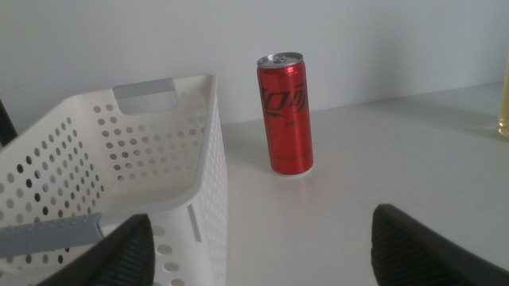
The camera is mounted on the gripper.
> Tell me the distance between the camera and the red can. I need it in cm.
about 40.8 cm
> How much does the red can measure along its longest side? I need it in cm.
about 15.0 cm
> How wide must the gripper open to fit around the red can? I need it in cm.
about 5.3 cm
